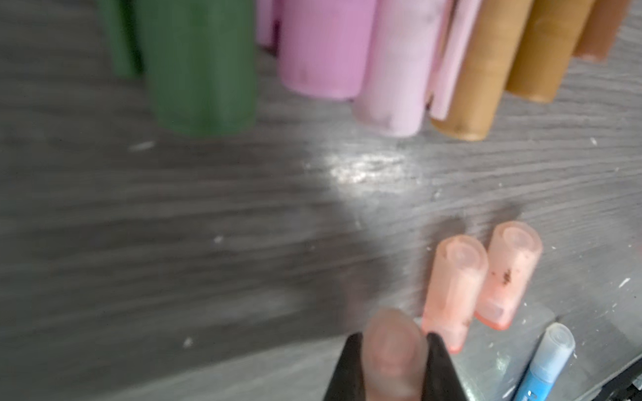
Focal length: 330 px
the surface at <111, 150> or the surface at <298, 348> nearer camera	the surface at <111, 150>
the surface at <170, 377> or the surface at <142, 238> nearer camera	the surface at <142, 238>
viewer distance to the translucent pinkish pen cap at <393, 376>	77 mm
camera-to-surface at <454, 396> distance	65 mm
